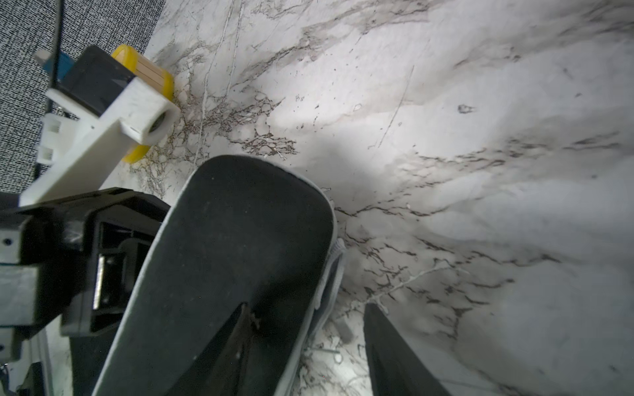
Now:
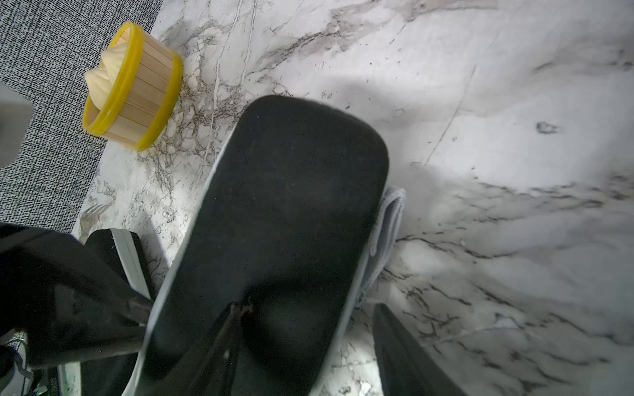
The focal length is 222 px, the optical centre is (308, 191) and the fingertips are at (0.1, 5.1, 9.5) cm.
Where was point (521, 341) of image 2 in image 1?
[453, 277]
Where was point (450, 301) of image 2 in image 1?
[400, 255]
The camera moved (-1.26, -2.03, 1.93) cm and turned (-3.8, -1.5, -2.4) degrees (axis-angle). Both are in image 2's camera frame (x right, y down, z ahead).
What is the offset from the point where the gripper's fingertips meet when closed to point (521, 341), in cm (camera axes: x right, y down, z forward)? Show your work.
In image 1: (453, 277)
Lens distortion: small
Without the rotation = (453, 277) rotated by (3.8, 1.5, 2.4) degrees = (454, 268)
Parallax in y = 268 - 341 = -73 px
Pixels from centre = 268 - 191 = 77 px
Depth = (focal length * move down - pixels from centre * move ahead) / parallax = (222 * (-2.03) - 77 * 1.93) / (-73) = (-450.66 - 148.61) / (-73) = -599.27 / (-73) = 8.2 cm
Right of the camera: about 7.9 cm
Down from the camera: about 5.2 cm
From the fingertips = (right, down, depth) - fingertips = (7.9, 5.2, 8.2) - (0.1, 5.1, 9.5) = (7.8, 0.1, -1.3) cm
Between the fingers? no
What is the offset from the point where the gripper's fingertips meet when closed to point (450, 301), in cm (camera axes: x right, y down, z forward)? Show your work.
In image 1: (400, 255)
Lens distortion: small
Without the rotation = (400, 255) rotated by (3.8, 1.5, 2.4) degrees = (403, 244)
Parallax in y = 244 - 301 = -57 px
Pixels from centre = 244 - 191 = 53 px
Depth = (focal length * move down - pixels from centre * move ahead) / parallax = (222 * (-2.03) - 53 * 1.93) / (-57) = (-450.66 - 102.29) / (-57) = -552.95 / (-57) = 9.7 cm
Right of the camera: about 6.2 cm
Down from the camera: about 4.5 cm
From the fingertips = (right, down, depth) - fingertips = (6.2, 4.5, 9.7) - (0.1, 5.1, 9.5) = (6.1, -0.6, 0.2) cm
Between the fingers? no
